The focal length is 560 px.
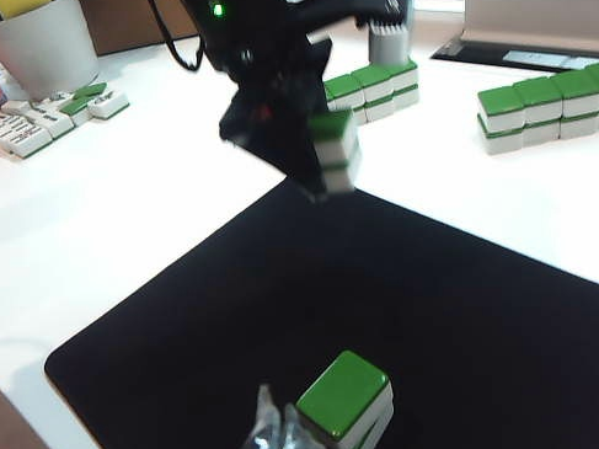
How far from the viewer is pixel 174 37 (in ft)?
3.197

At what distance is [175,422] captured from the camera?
0.377 meters

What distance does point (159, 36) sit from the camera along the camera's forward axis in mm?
975

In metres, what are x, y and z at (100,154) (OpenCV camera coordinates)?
(-0.248, -0.088, 0.712)

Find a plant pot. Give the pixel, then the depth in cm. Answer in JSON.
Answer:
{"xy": [42, 43], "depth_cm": 82.9}

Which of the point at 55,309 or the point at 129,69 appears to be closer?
the point at 55,309

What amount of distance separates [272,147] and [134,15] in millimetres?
709

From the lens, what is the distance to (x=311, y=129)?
371 mm

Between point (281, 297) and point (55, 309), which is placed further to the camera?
point (55, 309)

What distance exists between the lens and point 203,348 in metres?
0.418

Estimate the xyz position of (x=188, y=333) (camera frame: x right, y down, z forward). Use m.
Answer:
(-0.083, 0.082, 0.433)

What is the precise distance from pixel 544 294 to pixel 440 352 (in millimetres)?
83

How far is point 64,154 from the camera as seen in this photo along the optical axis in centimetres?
73.7

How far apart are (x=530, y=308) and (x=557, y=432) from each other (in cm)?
8.6

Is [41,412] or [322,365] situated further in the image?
[41,412]

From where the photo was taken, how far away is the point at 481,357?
1.154ft

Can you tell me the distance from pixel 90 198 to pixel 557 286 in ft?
1.593

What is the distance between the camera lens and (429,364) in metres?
0.358
